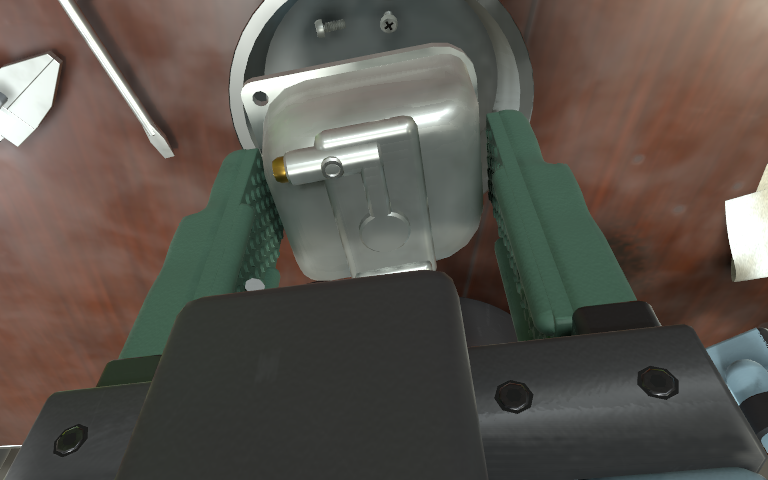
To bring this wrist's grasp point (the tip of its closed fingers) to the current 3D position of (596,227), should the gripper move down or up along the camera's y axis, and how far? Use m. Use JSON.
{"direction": "down", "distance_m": 0.018}

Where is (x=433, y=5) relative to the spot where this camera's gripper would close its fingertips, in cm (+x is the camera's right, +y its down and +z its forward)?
(2.3, -8.0, 6.8)

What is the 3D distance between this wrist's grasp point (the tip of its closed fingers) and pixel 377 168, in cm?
3.3

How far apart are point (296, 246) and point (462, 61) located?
0.068 meters

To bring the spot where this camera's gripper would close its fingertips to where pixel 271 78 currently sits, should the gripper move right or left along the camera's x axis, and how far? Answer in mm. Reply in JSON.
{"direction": "left", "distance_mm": 29}

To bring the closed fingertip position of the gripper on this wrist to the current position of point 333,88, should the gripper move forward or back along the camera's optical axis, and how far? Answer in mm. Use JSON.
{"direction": "back", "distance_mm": 20}

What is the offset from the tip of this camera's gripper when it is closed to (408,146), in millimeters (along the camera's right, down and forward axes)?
(8, -2, -33)

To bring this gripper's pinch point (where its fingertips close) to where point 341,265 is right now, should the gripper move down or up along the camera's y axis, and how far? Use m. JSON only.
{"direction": "down", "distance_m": 0.028}

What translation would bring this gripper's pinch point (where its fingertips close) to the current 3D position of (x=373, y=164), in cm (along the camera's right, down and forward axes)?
(-0.1, 0.3, -3.3)

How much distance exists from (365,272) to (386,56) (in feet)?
0.193

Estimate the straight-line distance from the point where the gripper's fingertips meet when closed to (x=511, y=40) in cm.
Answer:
9.6

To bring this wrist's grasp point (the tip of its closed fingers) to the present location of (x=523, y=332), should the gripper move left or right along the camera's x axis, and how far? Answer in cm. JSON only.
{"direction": "right", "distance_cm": 3.2}

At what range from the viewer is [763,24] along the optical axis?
0.234 meters

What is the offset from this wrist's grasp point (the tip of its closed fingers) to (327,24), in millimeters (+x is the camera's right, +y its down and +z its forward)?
(-22, -71, 67)

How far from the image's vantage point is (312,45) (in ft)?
0.773

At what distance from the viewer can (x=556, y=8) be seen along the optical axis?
22.8cm

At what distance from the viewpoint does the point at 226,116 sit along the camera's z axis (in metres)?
0.260

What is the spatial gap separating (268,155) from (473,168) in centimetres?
5.3

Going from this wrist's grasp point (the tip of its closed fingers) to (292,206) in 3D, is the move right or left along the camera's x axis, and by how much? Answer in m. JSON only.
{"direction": "left", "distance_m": 0.022}

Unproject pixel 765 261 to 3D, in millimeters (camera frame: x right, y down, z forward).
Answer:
(228, 13, 315)
